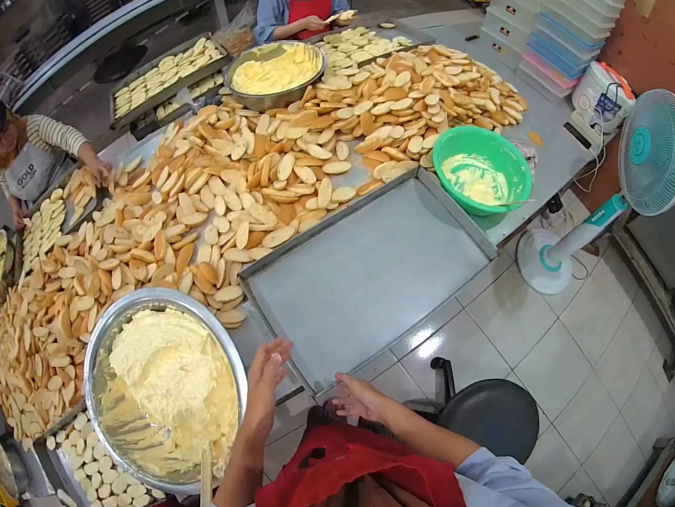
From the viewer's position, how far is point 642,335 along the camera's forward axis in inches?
45.86

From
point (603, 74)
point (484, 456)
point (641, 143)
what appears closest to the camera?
point (484, 456)

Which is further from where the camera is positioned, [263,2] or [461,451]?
[263,2]

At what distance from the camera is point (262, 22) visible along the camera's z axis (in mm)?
1111

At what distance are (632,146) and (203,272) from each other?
1338 millimetres

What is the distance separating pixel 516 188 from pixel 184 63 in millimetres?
1531

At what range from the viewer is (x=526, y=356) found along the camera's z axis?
4.071ft

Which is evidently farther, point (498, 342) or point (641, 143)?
point (498, 342)

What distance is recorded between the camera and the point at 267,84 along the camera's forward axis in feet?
3.126

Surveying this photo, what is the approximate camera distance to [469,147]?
85.5 cm

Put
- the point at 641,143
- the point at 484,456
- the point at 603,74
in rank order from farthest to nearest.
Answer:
the point at 603,74, the point at 641,143, the point at 484,456

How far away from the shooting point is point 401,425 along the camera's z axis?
0.430 metres

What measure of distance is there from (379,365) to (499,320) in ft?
2.065

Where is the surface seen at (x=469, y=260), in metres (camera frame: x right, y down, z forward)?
(0.370, 0.022, 0.813)

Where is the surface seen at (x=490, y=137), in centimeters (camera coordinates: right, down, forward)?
(48.3, -37.0, 84.8)

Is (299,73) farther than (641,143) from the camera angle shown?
Yes

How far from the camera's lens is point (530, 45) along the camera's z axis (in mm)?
965

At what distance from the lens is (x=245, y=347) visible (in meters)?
0.711

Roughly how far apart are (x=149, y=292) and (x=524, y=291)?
1.583 metres

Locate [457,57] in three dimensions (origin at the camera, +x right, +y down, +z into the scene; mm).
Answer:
(448, -752, 943)

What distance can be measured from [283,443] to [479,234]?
3.769 feet

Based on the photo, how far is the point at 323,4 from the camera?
3.628 feet

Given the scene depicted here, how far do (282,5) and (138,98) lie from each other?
0.793 meters
